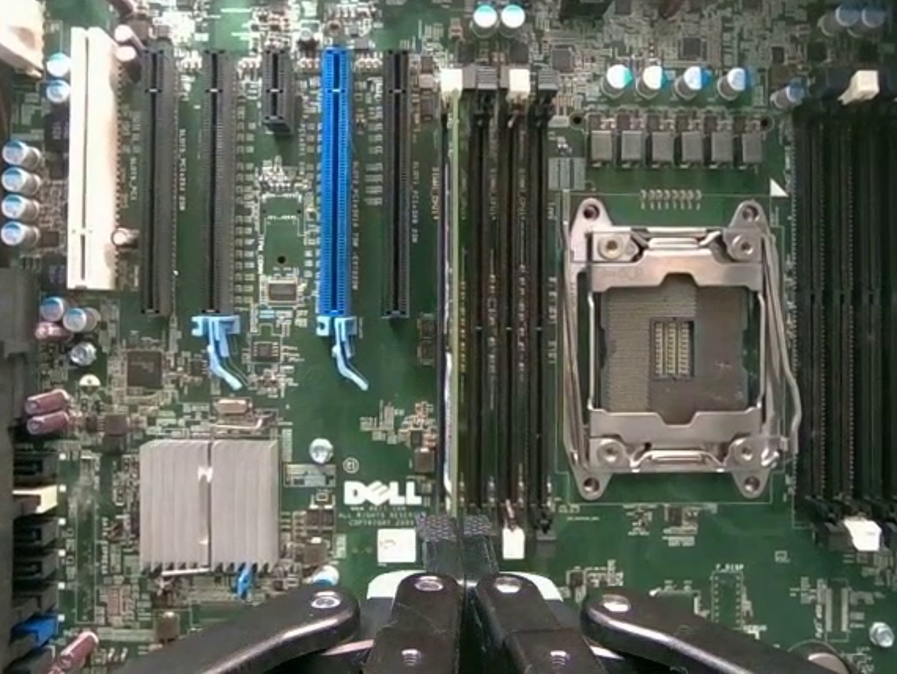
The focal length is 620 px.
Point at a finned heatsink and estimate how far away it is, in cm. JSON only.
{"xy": [210, 503], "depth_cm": 20.7}
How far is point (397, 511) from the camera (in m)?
0.216
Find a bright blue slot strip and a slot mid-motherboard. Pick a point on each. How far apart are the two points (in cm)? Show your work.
Bright blue slot strip: at (335, 178), depth ~ 21.0 cm
Slot mid-motherboard: at (397, 422), depth ~ 21.7 cm
Offset across the image ~ 8.6 cm
Depth offset = 21.7 - 21.0 = 0.7 cm
Total distance = sqrt(offset across the image**2 + depth offset**2) = sqrt(8.6**2 + 0.7**2) = 8.6 cm
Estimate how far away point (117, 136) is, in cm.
21.5
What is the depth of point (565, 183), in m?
0.218
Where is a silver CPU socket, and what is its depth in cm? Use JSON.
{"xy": [677, 345], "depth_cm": 21.6}
